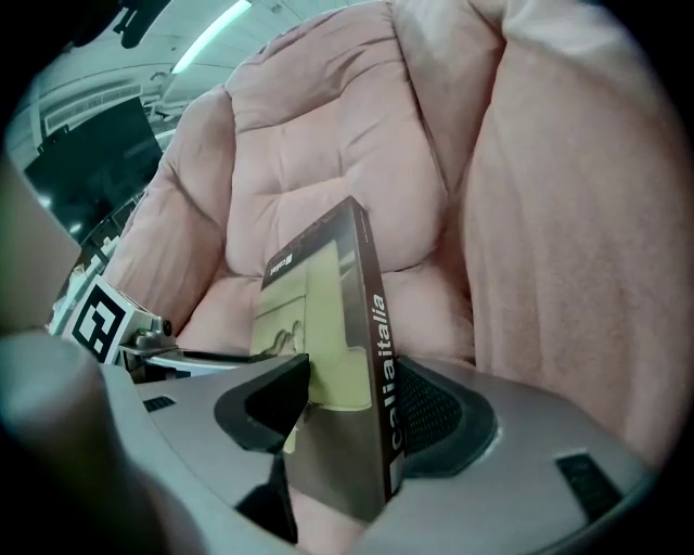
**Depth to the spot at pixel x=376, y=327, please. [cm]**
9.0 centimeters.

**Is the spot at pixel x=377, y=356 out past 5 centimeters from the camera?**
Yes.

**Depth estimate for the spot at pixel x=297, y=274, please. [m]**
0.131 meters.

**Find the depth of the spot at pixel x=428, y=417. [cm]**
5.4 centimeters.

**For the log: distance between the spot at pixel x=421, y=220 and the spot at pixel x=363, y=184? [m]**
0.074 meters.

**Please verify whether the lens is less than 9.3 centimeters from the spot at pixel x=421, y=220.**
No.

